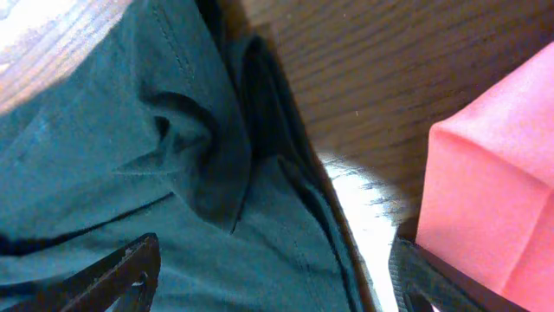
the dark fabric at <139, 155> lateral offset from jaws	left 6.1 cm
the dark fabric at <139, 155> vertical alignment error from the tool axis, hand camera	up 1.9 cm
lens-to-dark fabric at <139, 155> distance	12.6 cm
